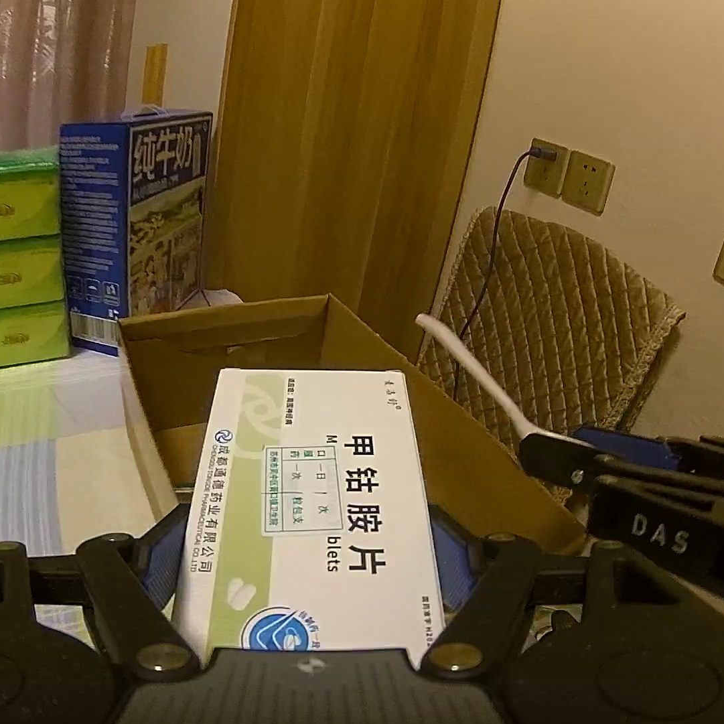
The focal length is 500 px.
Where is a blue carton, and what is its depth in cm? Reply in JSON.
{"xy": [132, 176], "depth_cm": 45.7}
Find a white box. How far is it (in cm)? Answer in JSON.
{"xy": [307, 533], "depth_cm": 12.8}
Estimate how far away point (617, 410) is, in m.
0.617
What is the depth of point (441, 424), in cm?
37.0
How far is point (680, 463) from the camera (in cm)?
17.4
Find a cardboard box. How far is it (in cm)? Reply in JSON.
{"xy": [177, 355], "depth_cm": 43.2}
